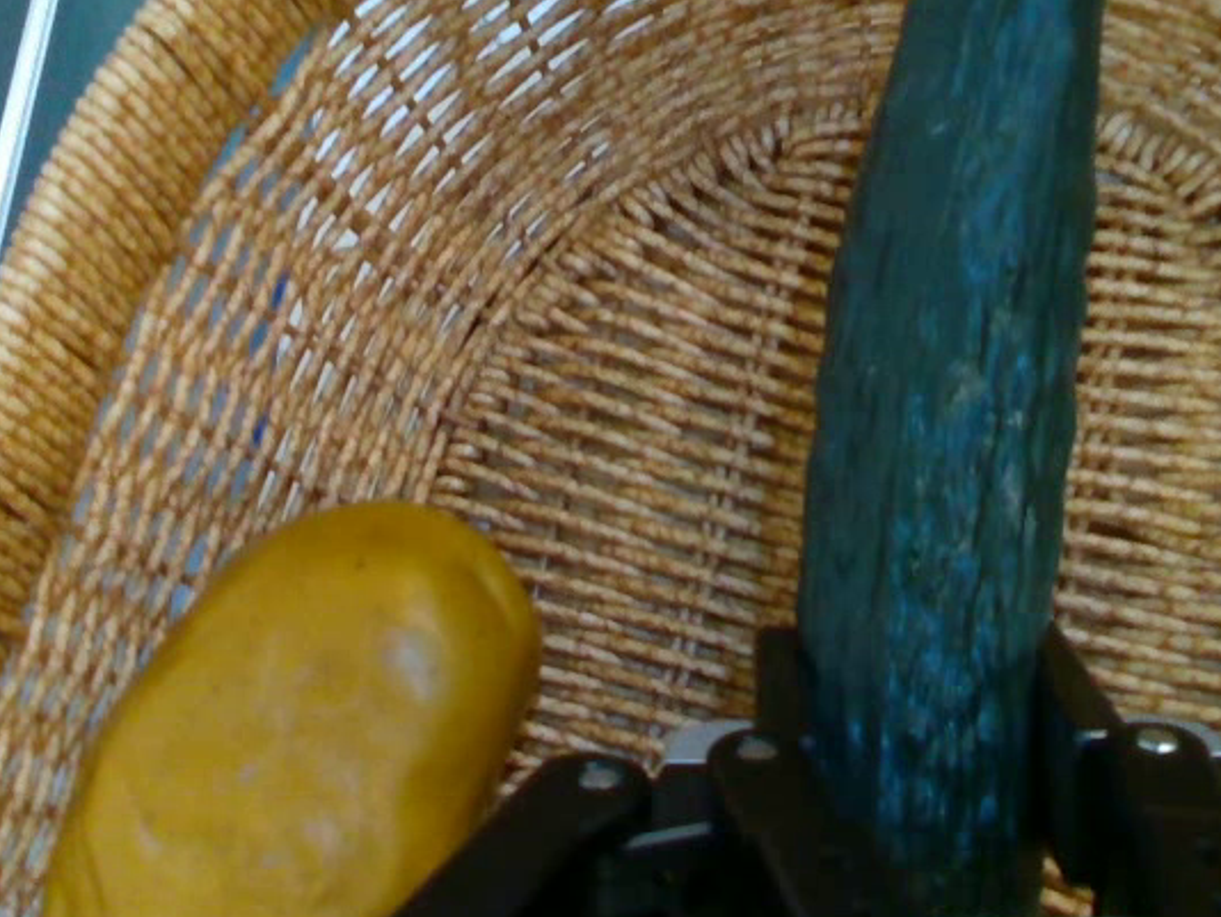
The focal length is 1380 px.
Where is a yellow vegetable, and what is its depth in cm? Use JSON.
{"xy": [309, 742], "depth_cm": 19.3}
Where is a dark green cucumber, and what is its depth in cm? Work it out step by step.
Pixel: (943, 442)
Opposite edges: (817, 398), (1072, 420)
Apparent span = sqrt((1072 - 817)^2 + (420 - 398)^2) = 256 px
Real span: about 2.9 cm
Distance from the camera = focal length * real span / apparent span = 1380 * 2.9 / 256 = 15.6 cm
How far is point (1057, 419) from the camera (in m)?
0.158
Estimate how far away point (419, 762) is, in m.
0.195
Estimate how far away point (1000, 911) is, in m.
0.160
